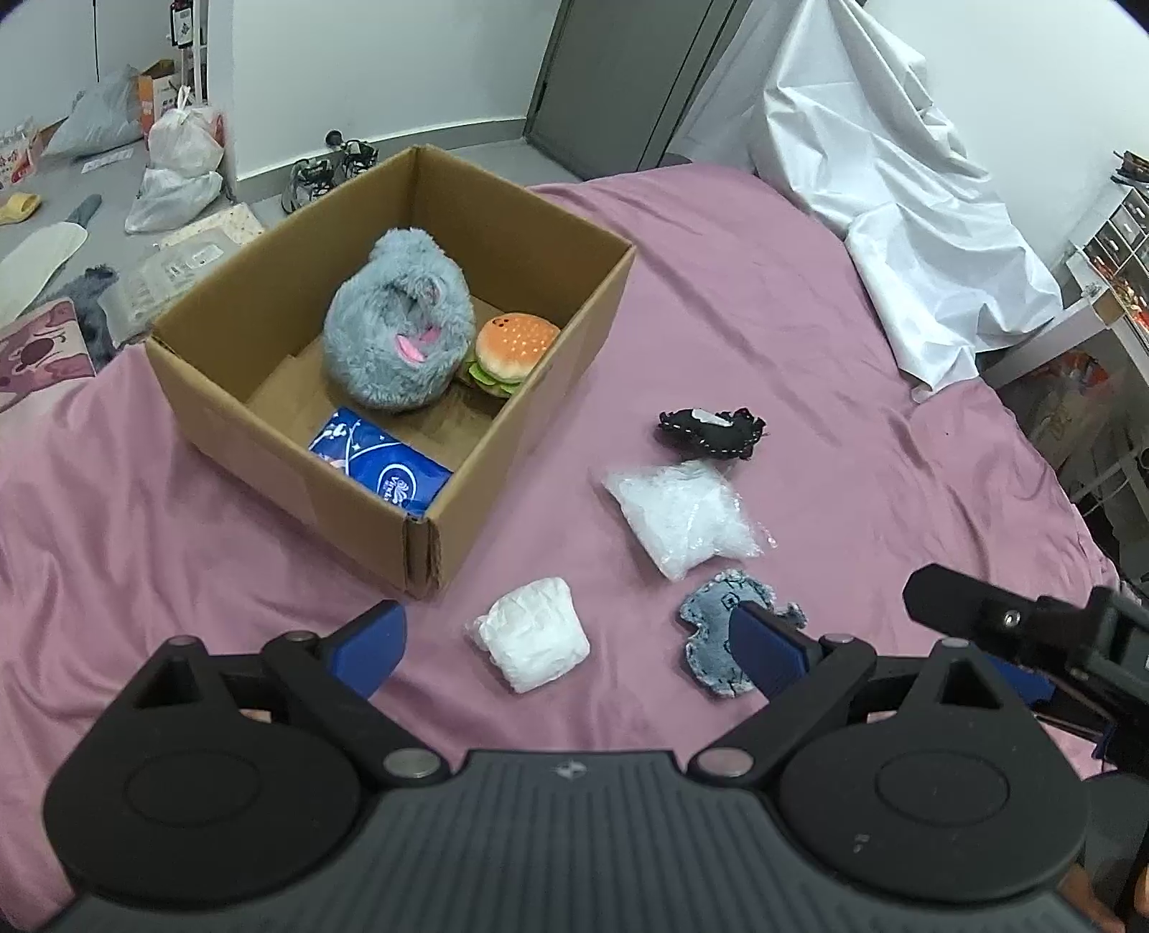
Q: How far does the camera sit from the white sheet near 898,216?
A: Roughly 566 mm.
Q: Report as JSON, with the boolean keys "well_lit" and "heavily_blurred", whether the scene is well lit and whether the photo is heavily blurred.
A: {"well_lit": true, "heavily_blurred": false}
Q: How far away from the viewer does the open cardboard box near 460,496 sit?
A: Roughly 179 mm.
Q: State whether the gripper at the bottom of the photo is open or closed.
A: It is open.
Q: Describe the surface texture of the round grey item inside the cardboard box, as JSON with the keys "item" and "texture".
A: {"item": "round grey item in the cardboard box", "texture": "fluffy and furry"}
